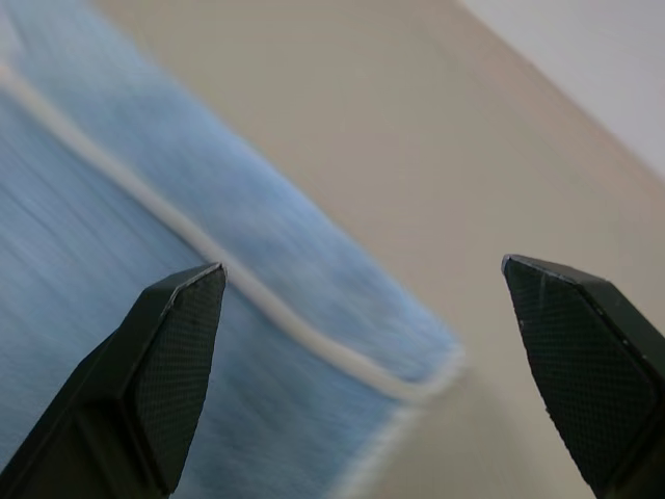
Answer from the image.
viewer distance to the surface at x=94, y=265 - 134 mm
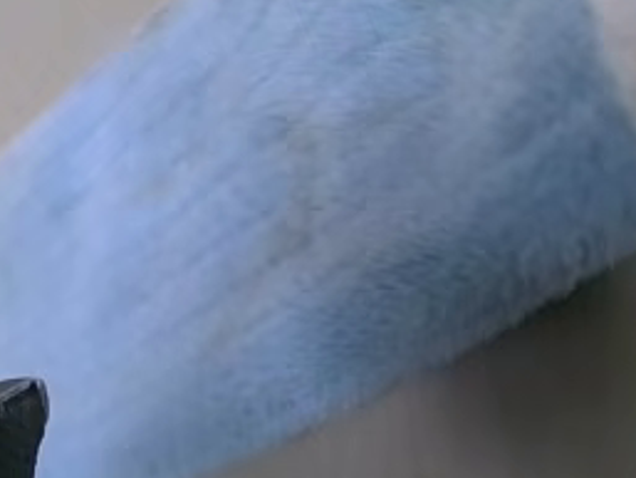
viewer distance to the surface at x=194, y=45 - 185 mm
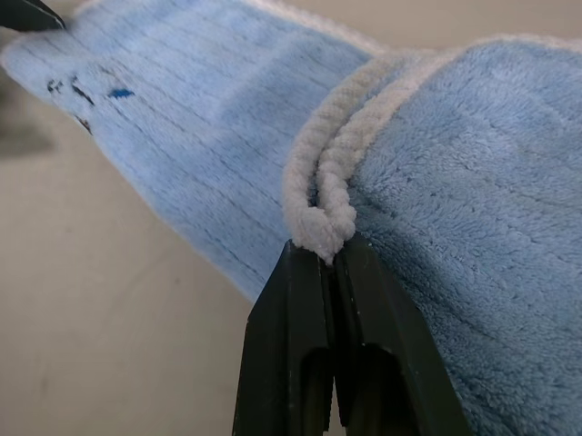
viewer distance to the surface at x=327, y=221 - 79 mm
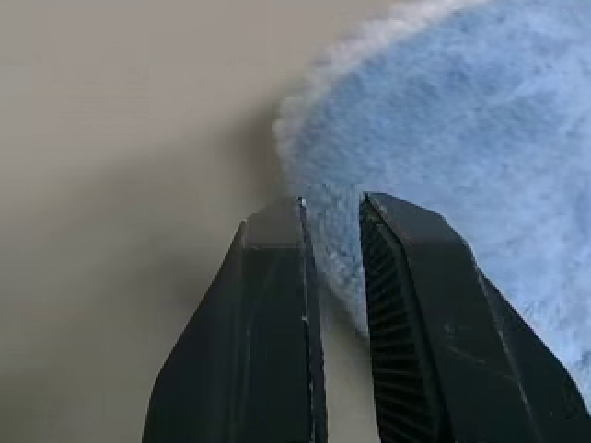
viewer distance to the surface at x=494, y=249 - 133 mm
